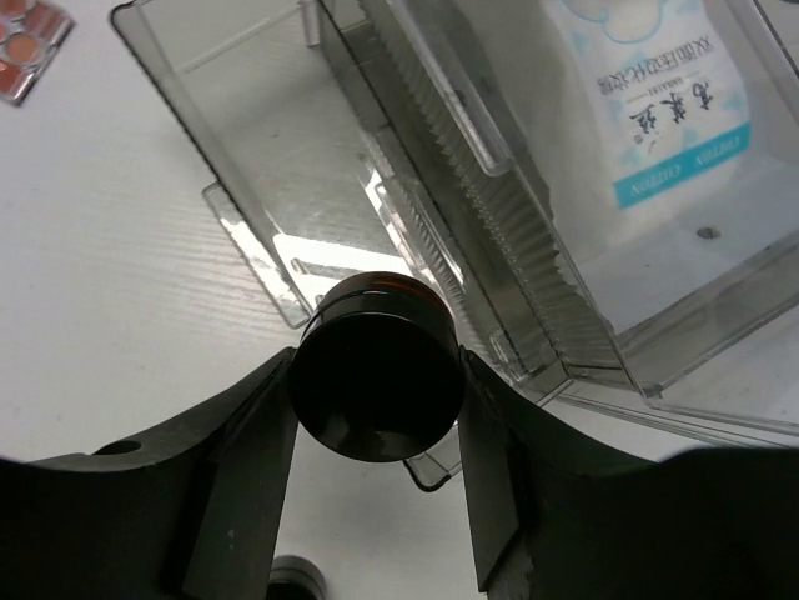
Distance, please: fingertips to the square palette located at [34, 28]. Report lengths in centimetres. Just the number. 32.8
